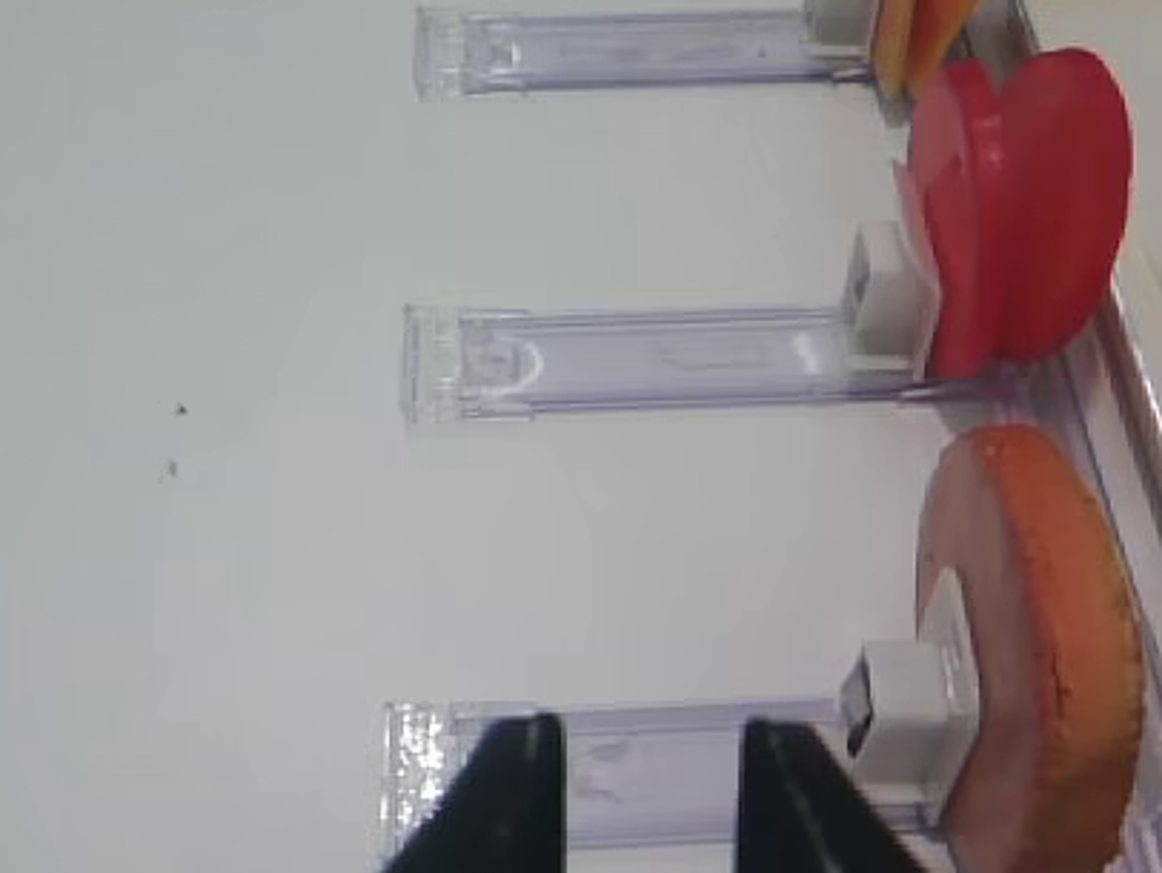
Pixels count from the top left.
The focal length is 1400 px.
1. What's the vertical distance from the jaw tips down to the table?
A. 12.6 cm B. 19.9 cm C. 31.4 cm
B.
